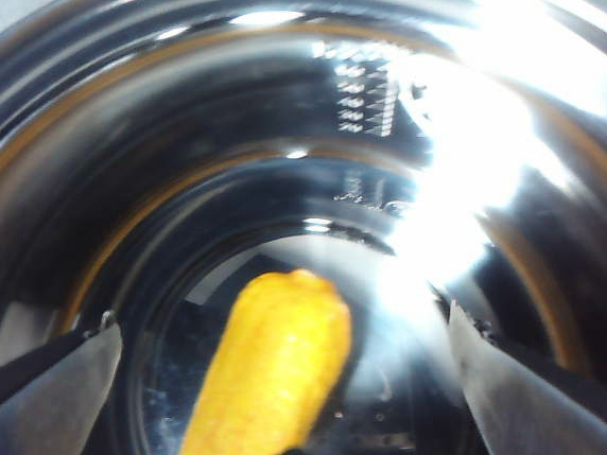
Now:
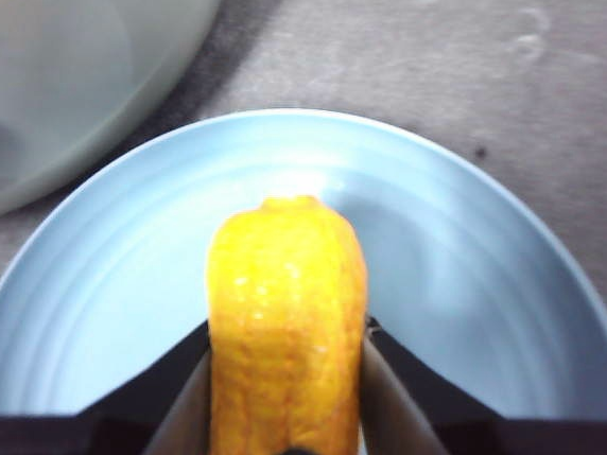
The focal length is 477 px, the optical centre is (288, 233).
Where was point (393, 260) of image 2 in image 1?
out of view
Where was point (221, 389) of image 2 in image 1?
moved
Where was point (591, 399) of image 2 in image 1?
out of view
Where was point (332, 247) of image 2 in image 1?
moved
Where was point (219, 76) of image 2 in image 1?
out of view
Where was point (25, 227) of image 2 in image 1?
out of view
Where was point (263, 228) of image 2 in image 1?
moved
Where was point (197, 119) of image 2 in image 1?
out of view
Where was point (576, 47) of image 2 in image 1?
out of view
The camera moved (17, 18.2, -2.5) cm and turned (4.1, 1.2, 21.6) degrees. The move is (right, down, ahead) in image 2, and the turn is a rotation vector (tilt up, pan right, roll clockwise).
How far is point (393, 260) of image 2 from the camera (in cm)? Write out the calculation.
Match in image 1: out of view, so can't triangulate
Depth ≈ 15.9 cm
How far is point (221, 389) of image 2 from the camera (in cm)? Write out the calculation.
Match in image 1: it moved, so can't triangulate
Depth ≈ 10.1 cm
